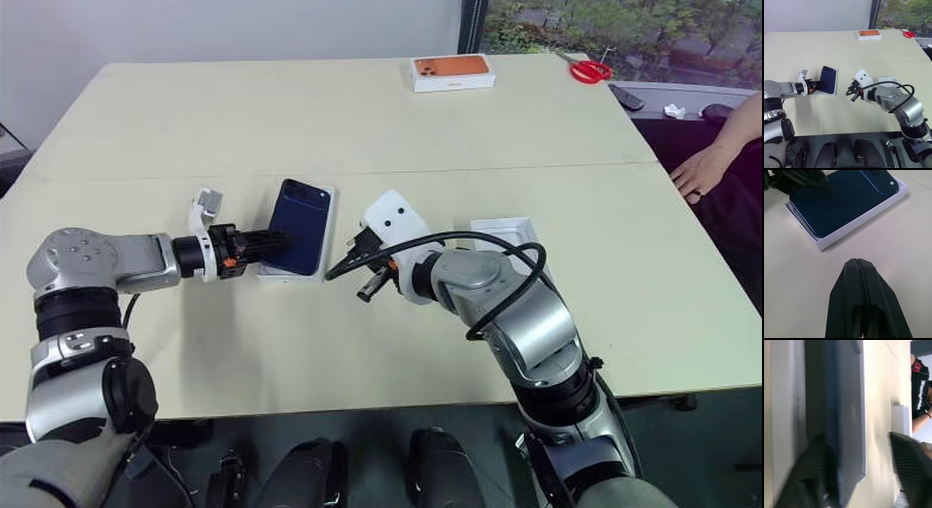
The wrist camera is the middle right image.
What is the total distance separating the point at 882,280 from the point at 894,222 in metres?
0.149

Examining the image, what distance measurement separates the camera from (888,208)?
0.211m

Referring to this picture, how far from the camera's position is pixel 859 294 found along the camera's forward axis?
0.201 feet

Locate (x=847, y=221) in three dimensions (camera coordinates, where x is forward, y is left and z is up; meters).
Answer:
(0.181, 0.001, 0.042)

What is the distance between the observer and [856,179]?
20.7cm

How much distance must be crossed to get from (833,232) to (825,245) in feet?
0.067

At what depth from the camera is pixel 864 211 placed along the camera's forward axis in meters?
0.189

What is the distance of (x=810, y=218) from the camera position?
0.178 metres

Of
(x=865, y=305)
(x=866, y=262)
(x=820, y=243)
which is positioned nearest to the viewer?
(x=865, y=305)

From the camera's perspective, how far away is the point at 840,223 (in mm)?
179

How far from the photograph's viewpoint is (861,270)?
7.5 cm

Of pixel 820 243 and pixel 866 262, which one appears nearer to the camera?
pixel 866 262

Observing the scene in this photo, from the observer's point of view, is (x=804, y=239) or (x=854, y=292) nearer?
(x=854, y=292)

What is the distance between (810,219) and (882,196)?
0.357 feet

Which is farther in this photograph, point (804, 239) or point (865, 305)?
point (804, 239)

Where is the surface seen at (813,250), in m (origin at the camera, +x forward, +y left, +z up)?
(0.181, 0.046, 0.004)

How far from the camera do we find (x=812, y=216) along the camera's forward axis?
17.8 centimetres

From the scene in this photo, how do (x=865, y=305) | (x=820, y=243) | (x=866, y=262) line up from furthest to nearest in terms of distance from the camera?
1. (x=820, y=243)
2. (x=866, y=262)
3. (x=865, y=305)

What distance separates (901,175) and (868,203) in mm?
111

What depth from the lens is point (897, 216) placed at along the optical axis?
0.204m

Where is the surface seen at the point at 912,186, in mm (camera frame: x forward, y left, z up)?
(235, -109, 115)

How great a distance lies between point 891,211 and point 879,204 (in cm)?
2.5

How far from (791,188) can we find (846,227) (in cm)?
9.0
